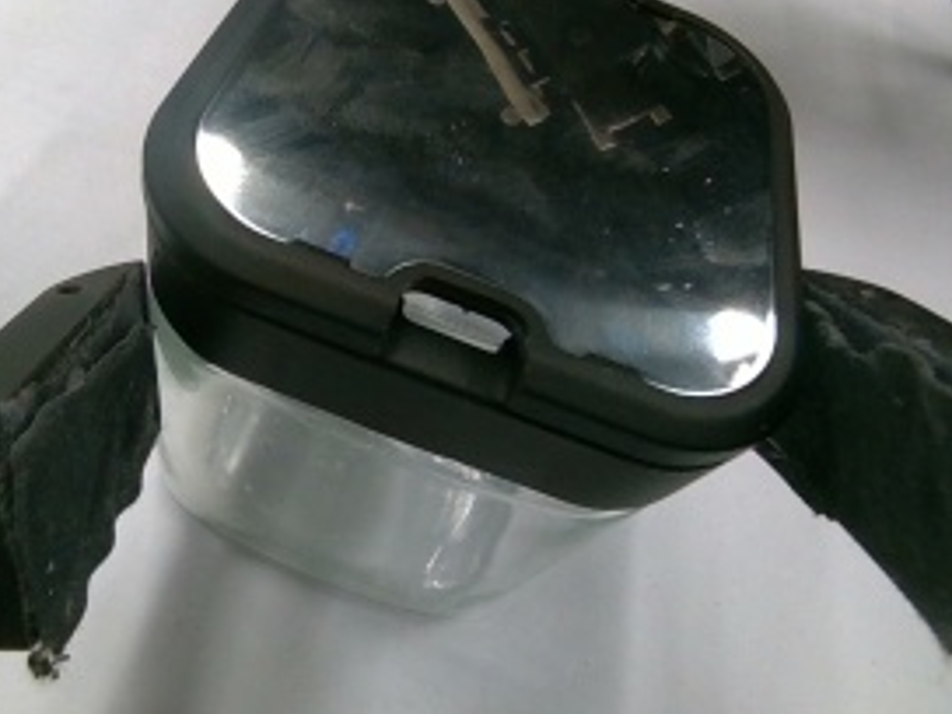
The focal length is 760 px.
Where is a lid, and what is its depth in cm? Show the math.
Location: (481, 141)
Opposite edges: (188, 78), (793, 255)
Apparent size = √((793 − 188)² + (255 − 78)²) = 630 px
Physical size ≈ 6.8 cm
Depth = focal length × physical size ÷ apparent size = 760 × 6.8 ÷ 630 = 8.2 cm
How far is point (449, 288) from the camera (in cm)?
7.6
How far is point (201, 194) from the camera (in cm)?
7.6
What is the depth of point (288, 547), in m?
0.13
